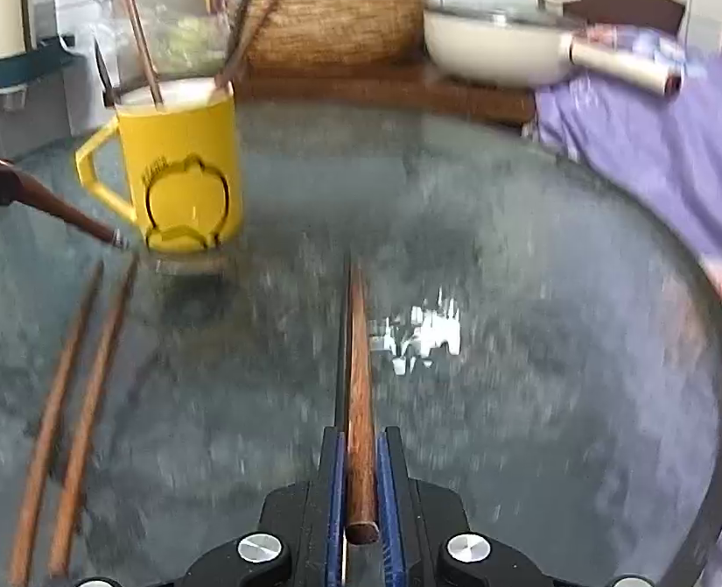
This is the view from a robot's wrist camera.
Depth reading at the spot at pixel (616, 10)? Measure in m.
The spot at pixel (616, 10) sits about 0.822 meters away.
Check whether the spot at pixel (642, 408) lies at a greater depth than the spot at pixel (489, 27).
no
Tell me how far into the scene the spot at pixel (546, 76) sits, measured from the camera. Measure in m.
Depth: 0.775 meters.
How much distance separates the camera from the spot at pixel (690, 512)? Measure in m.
That's 0.186 meters.
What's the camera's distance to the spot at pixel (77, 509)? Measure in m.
Looks like 0.189 meters.
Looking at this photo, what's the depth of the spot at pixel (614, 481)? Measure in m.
Roughly 0.205 meters from the viewpoint.
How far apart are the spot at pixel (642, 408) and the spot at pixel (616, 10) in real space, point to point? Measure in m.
I'd say 0.890 meters.
